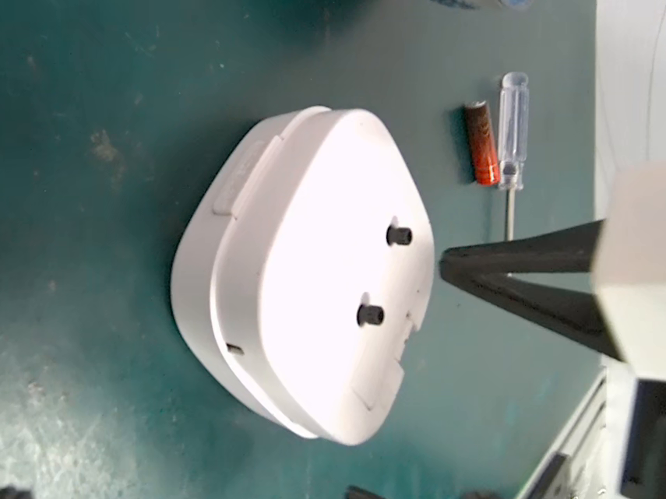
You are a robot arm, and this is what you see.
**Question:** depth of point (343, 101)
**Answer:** 22 centimeters

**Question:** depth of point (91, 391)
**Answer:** 13 centimeters

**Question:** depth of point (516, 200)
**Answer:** 42 centimeters

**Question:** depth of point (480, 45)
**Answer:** 34 centimeters

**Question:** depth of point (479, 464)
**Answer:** 38 centimeters

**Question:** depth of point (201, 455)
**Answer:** 17 centimeters

